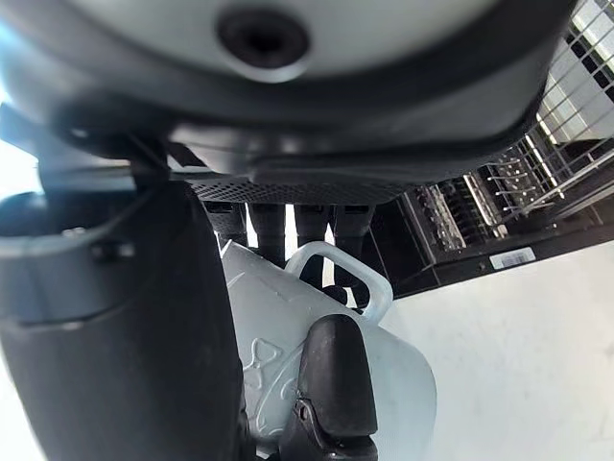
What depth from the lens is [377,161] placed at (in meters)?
0.061

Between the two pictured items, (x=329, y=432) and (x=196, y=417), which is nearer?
(x=196, y=417)

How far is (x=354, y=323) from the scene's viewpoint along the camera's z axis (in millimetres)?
105

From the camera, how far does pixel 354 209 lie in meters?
0.136

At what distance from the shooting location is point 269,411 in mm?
99

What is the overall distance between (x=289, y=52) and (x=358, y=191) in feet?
0.156

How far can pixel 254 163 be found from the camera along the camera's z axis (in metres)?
0.060

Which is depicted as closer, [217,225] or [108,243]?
[108,243]

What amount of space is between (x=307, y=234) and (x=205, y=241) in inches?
3.46

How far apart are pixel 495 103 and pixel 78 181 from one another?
0.073m

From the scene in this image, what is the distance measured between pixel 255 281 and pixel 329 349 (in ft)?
0.129

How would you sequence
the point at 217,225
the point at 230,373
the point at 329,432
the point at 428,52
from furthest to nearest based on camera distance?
the point at 217,225 > the point at 329,432 > the point at 230,373 > the point at 428,52

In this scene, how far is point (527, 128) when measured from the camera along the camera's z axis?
0.200 feet

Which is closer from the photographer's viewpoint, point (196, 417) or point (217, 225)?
point (196, 417)

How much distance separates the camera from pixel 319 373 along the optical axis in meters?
0.099

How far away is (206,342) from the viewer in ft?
0.204

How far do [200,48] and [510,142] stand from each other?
6.3cm

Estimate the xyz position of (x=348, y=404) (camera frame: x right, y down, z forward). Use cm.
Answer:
(1.4, 5.3, 9.4)

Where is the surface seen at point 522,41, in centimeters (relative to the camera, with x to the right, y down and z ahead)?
(3.3, -3.1, 4.4)

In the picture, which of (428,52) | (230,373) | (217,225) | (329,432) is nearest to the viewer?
(428,52)

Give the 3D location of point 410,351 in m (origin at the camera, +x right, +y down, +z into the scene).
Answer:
(0.045, 0.048, 0.125)

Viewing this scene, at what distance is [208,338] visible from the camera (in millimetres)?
63
